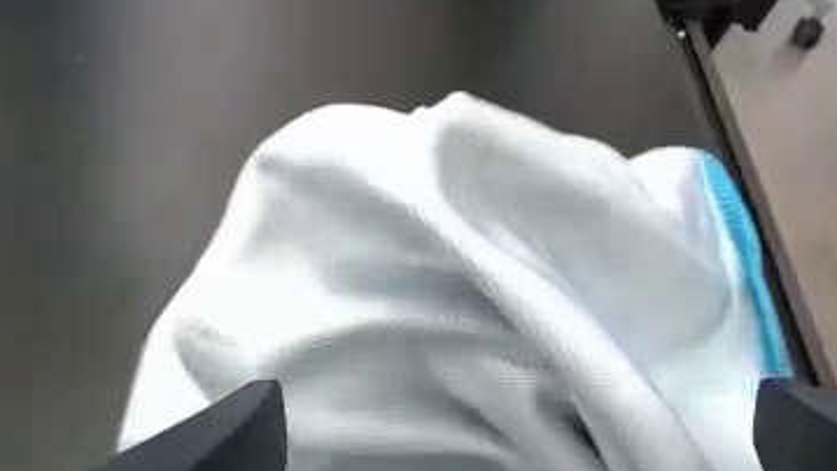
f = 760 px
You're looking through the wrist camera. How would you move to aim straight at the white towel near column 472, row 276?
Left: 0.7 centimeters, up: 2.1 centimeters
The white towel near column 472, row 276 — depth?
10.6 centimeters
